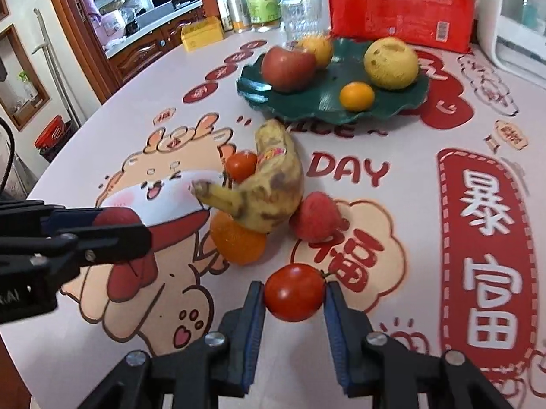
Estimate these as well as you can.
Would `dist(the spotty banana) > dist(the red pack)` evaluate to true, with dist measured from the camera?
no

After a quarter turn clockwise of the image, which of the red pack or the spotty banana lies closer to the right edge?
the red pack

Suppose the tomato at (295, 291) stays put and the pear is blown toward it. Would the pear drift to the right in the photo?
no

If a wiper moved leftward across the whole photo, which would it pass later, the pear or the apple?
the apple

Does reaching the pinkish red fruit at (317, 217) with the camera take a longer move than reaching the red pack?
no

Which way do you tap the pinkish red fruit at (317, 217), left or right in this view, to open the gap between it and the red pack?
left

